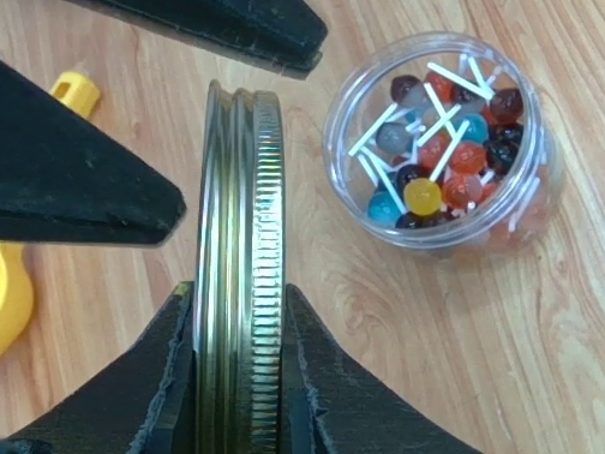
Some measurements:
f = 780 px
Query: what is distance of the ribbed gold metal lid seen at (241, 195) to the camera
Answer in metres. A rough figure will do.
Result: approx. 0.12 m
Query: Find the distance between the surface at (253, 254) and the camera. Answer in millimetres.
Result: approx. 112 mm
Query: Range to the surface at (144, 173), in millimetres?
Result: approx. 140 mm
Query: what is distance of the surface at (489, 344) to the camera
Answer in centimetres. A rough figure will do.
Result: approx. 33 cm
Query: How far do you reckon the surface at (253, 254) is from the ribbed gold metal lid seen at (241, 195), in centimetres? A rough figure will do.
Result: approx. 1 cm
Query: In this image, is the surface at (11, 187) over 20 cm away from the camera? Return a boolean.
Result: false
